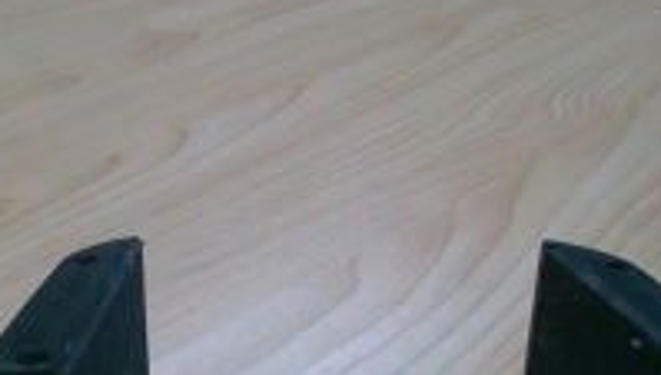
* **the point at (599, 64)–the point at (433, 197) distance (m):** 0.155
* **excess range of the point at (599, 64) relative to the point at (41, 353) (m):** 0.337
* **measured distance the point at (181, 230) to the point at (297, 300) (m):** 0.053
